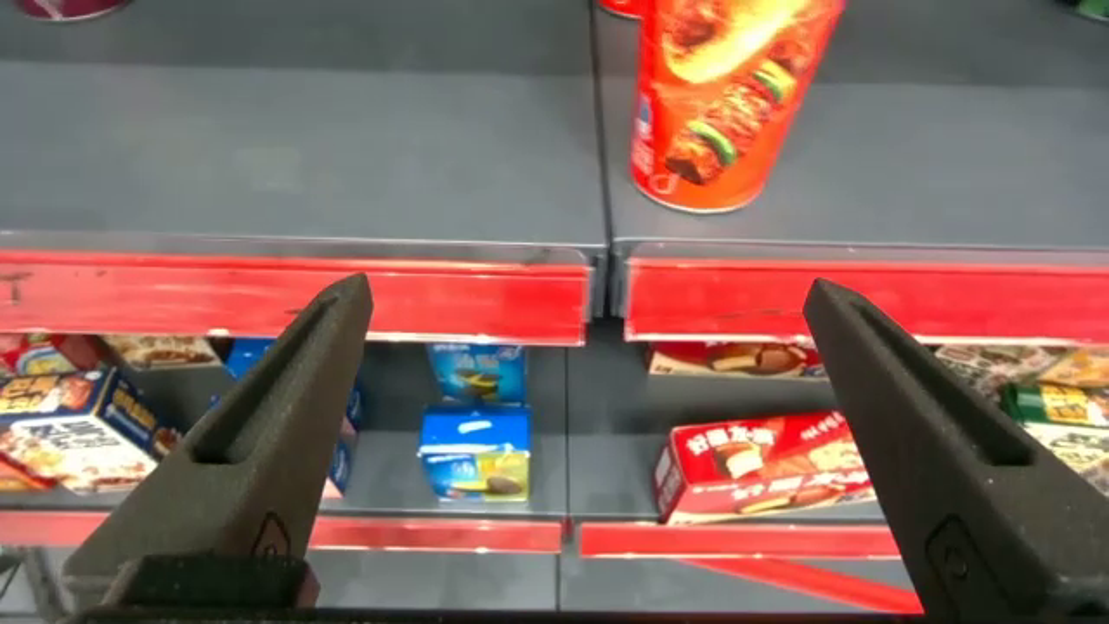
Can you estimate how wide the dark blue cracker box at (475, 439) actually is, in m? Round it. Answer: 0.10 m.
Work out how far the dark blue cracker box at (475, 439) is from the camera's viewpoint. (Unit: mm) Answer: 498 mm.
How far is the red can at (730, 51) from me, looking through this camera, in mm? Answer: 213 mm.
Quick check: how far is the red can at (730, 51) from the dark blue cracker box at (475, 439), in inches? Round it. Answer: 15 in.
